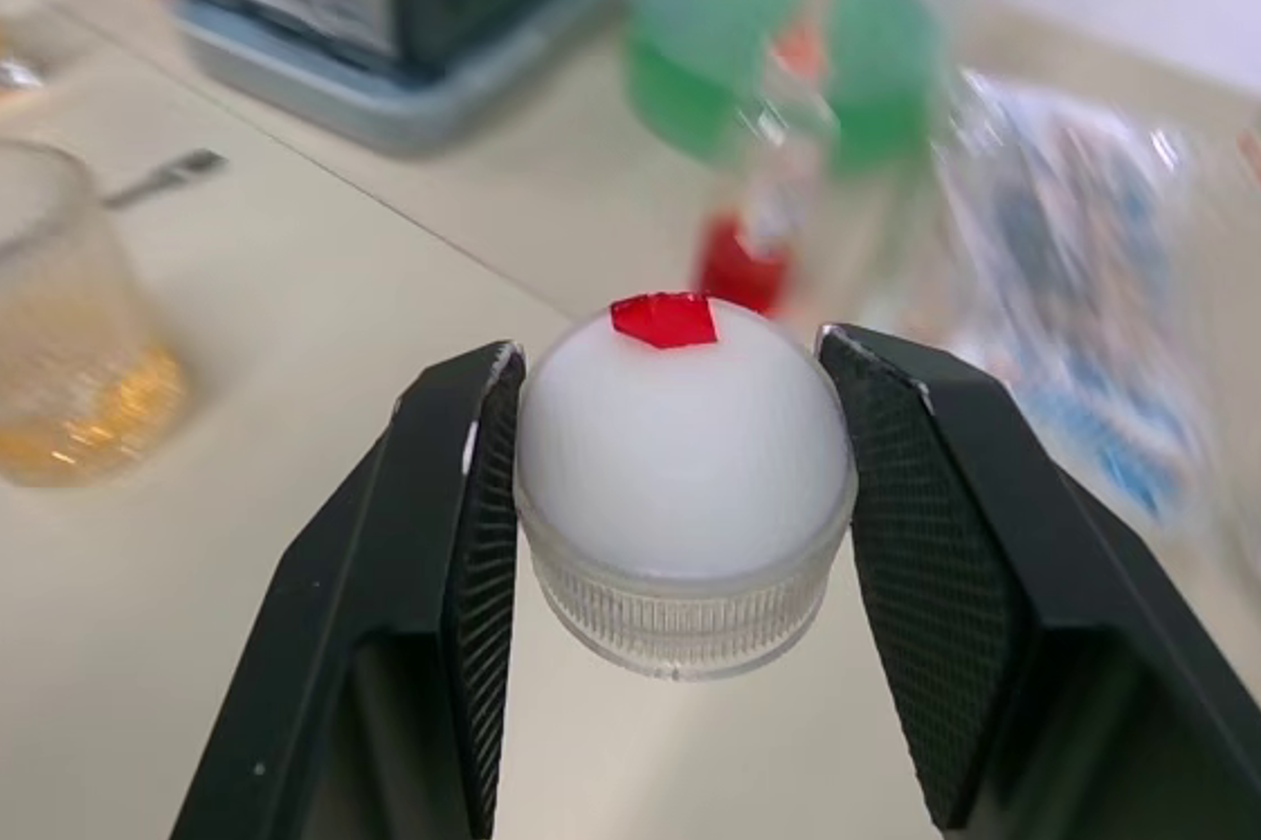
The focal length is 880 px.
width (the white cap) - 3.4 cm
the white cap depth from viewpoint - 8.6 cm
